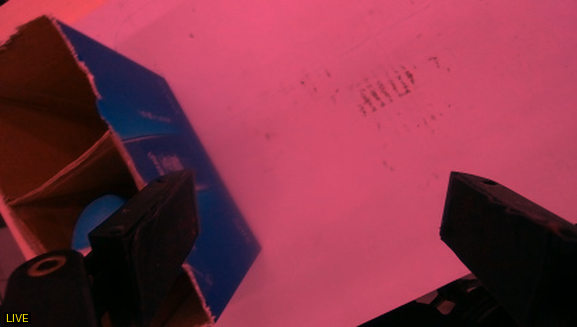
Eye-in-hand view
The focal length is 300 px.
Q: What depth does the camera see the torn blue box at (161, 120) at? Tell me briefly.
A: 11in.
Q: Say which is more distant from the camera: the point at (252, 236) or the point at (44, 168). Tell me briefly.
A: It would be the point at (252, 236).
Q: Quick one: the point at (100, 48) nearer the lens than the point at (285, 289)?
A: Yes
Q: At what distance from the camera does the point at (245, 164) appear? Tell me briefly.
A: It's about 14in away.
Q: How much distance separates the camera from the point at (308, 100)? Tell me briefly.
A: Its depth is about 14in.
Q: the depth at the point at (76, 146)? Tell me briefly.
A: Approximately 12in.
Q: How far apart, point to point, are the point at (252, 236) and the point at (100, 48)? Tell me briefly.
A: Roughly 10in.
